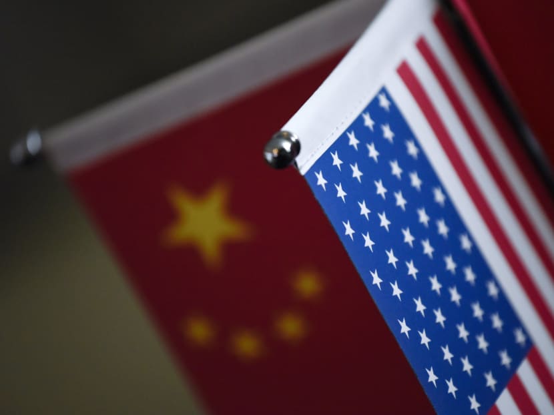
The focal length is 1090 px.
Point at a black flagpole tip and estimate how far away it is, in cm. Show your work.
Position in the image: (282, 149)
Opposite edges: (269, 165), (294, 134)
Size in pixels = √((294 - 269)² + (165 - 134)²) = 40 px
True size ≈ 1.4 cm
Distance = focal length · true size / size in pixels = 1090 · 1.4 / 40 = 38.1 cm
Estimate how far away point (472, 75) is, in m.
0.509
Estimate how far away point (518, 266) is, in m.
0.490
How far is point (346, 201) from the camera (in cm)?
40.7
